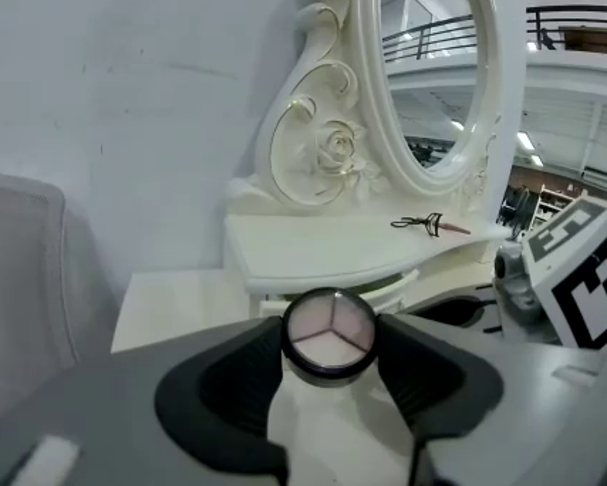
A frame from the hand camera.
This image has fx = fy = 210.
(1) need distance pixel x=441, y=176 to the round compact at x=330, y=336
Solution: Approximately 0.428 metres
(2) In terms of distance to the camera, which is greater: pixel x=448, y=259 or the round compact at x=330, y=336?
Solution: Pixel x=448, y=259
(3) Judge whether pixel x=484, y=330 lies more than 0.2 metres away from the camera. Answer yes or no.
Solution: No
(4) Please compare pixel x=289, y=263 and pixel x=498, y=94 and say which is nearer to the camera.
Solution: Pixel x=289, y=263
